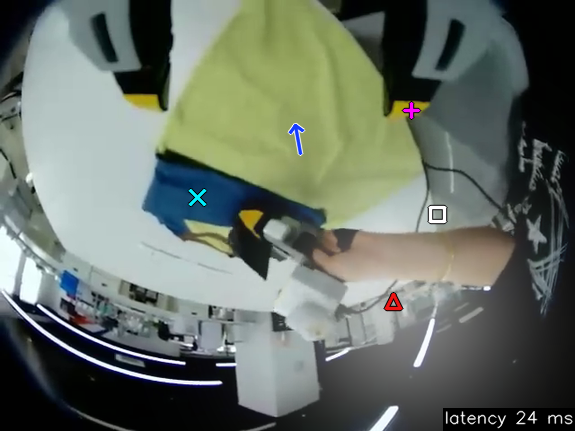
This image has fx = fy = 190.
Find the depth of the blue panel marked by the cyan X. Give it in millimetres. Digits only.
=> 276
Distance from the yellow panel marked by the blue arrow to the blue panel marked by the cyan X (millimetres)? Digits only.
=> 181
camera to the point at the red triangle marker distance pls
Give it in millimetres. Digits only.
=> 4058
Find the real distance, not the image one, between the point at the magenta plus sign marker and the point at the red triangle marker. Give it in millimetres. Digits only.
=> 5819
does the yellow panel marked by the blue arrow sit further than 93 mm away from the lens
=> yes
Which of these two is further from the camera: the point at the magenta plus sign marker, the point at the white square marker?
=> point at the white square marker
